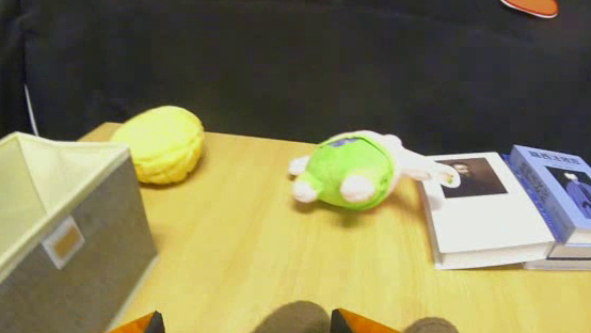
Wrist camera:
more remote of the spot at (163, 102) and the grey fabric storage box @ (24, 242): The spot at (163, 102)
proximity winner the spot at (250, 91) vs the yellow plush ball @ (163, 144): The yellow plush ball @ (163, 144)
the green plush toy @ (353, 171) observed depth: 440 mm
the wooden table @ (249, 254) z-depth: 421 mm
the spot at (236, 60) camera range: 727 mm
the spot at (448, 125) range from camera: 703 mm
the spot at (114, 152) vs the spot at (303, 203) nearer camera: The spot at (114, 152)
